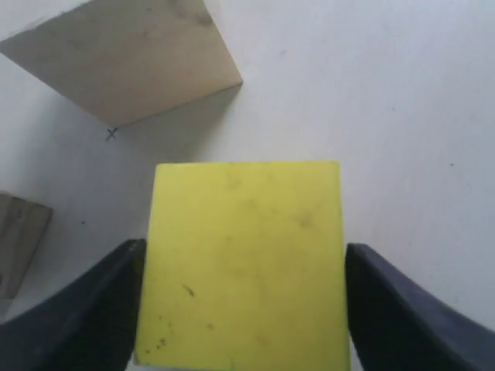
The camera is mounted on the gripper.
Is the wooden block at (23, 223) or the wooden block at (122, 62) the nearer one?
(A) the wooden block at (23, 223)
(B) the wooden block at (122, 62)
(B)
